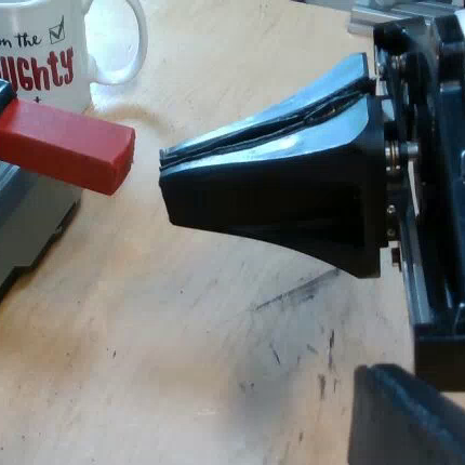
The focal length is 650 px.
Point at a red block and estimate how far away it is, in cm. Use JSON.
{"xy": [66, 146], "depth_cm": 21.9}
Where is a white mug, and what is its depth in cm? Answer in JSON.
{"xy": [28, 49], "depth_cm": 41.7}
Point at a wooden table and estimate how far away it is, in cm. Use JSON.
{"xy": [153, 357], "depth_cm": 34.5}
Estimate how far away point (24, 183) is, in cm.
35.4
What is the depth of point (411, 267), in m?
0.164
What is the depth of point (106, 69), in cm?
51.7
